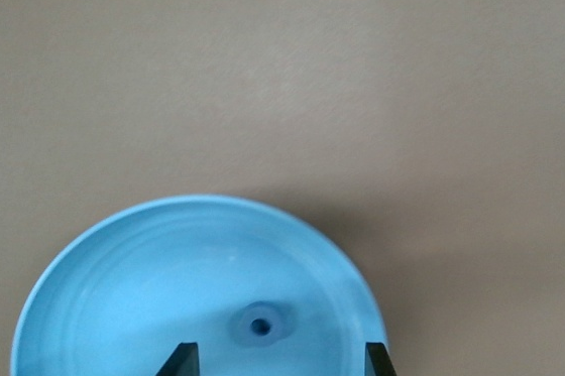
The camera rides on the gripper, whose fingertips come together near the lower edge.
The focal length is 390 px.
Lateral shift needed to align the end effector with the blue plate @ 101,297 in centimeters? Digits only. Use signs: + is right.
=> -10.2
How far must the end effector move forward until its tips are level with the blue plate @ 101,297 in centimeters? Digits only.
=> 5.1
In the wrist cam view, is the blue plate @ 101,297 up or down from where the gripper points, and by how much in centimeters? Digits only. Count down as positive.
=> -1.0
